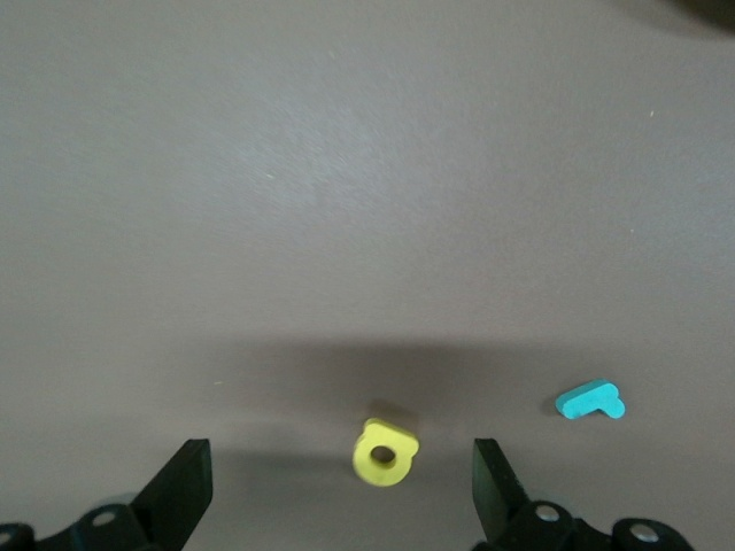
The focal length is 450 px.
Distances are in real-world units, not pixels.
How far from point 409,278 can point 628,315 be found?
0.321 feet

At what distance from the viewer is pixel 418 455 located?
19.6 cm

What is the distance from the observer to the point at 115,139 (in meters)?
0.190

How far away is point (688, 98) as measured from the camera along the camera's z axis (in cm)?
19.0

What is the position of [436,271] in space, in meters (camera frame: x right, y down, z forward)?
(0.028, -0.004, 0.193)

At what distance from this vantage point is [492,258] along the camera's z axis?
0.631 ft

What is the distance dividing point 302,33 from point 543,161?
0.383ft

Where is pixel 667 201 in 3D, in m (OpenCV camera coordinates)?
(0.129, -0.034, 0.192)

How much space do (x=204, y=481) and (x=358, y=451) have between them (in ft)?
0.225

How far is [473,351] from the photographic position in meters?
0.194

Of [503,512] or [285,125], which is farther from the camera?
[285,125]

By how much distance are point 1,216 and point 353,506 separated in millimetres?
199

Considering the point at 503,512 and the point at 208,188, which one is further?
the point at 208,188

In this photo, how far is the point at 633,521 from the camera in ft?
0.328

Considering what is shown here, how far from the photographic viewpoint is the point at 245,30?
188 millimetres

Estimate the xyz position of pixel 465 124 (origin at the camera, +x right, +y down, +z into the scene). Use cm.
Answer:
(4.0, -6.7, 19.0)

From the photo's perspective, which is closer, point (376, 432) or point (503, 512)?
point (503, 512)

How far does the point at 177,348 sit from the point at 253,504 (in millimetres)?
77

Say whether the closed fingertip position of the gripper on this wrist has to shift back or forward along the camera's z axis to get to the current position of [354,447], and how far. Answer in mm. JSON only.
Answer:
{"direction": "forward", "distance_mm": 31}

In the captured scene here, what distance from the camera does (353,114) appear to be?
0.190m

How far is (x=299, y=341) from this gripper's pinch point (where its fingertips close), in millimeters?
51

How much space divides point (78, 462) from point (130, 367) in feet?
0.159

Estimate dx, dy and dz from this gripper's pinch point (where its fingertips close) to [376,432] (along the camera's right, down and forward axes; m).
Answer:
(0.012, 0.003, 0.027)

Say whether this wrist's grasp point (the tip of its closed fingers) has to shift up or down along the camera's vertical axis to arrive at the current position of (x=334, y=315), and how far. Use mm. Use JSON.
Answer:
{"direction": "up", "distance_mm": 47}

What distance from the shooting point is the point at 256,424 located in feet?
0.640
